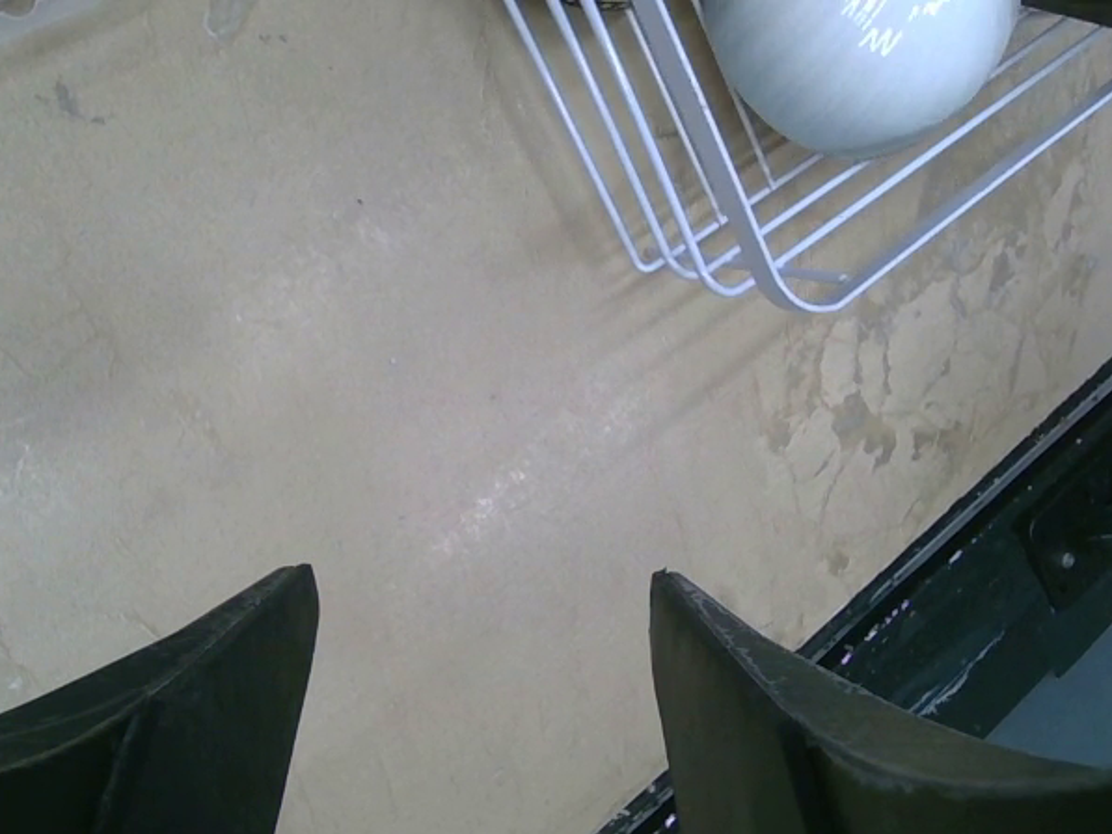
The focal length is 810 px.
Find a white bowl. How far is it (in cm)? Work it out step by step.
Pixel: (854, 69)
Edges: (727, 79), (986, 79)
Span in the image = 986 − 727 = 259 px
Real span ≈ 9.8 cm
Distance from the camera = focal length × real span ÷ span in the image = 810 × 9.8 ÷ 259 = 30.6 cm
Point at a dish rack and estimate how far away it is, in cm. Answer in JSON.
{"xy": [639, 110], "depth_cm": 31.4}
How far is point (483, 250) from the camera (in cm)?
32.0
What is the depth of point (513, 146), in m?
0.319
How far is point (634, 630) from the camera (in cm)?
37.3
